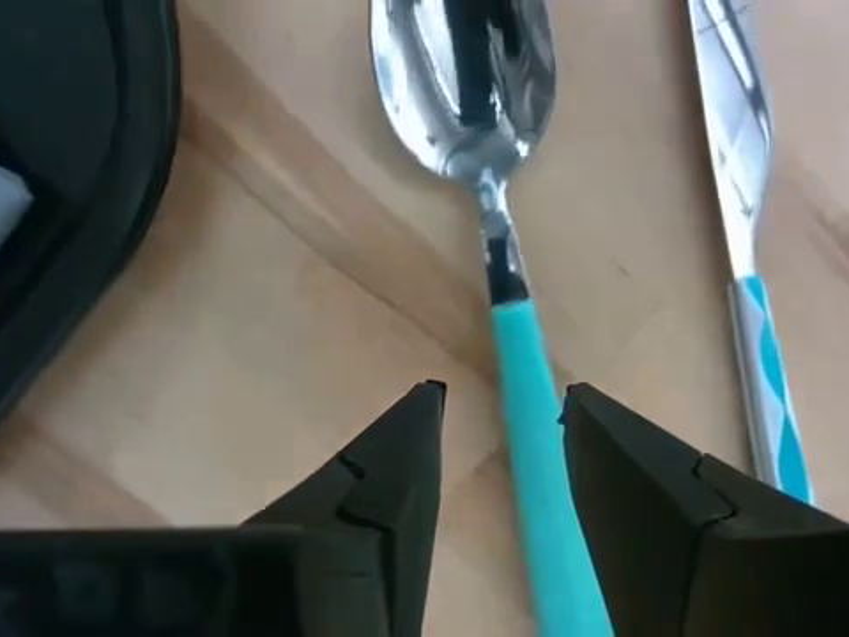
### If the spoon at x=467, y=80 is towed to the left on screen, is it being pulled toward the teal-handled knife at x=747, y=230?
no

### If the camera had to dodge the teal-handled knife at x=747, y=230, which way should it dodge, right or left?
left

